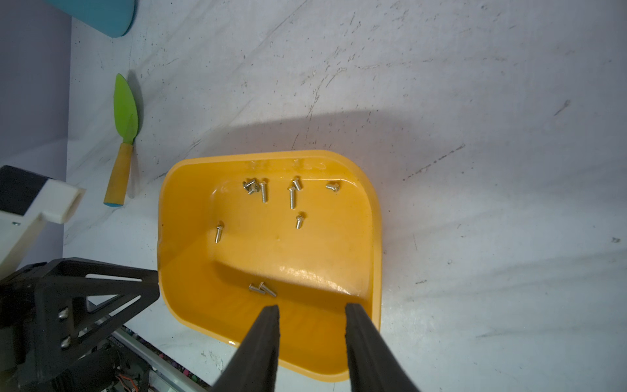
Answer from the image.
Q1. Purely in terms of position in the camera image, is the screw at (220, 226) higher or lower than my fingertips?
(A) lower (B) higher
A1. B

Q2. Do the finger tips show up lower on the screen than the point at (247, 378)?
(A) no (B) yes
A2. A

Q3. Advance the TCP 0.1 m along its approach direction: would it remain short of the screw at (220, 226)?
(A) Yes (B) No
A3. A

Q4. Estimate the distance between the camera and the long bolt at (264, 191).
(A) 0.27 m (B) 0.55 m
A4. A

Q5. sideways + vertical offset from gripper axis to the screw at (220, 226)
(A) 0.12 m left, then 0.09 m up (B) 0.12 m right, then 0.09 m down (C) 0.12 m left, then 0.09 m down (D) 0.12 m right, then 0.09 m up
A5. C

